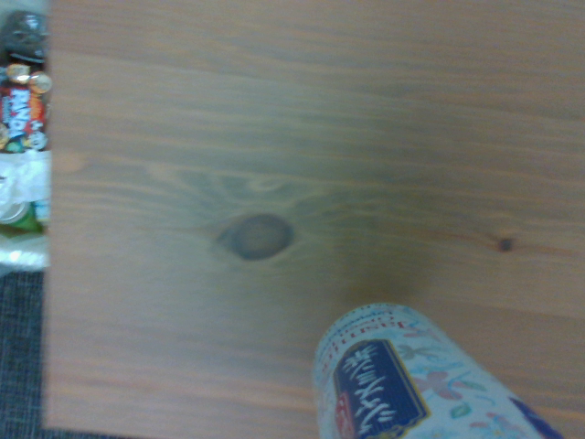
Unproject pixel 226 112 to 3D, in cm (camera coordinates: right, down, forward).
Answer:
(-3.1, -4.7, 25.7)

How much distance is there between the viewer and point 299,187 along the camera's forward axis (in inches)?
10.29

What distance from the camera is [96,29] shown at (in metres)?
0.254

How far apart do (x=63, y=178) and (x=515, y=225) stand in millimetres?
214

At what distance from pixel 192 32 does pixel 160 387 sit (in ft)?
0.548

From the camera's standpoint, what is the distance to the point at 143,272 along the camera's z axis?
0.263 metres

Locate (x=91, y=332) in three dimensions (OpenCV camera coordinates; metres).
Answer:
(-0.096, 0.056, 0.265)

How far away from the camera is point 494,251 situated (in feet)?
0.880

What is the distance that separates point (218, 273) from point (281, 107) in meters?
0.084

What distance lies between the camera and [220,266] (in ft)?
0.865

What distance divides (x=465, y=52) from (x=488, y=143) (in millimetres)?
43

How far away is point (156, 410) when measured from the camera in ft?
0.880

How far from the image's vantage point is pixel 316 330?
0.268 metres

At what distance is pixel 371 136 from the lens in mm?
260

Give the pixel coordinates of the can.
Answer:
(411, 383)
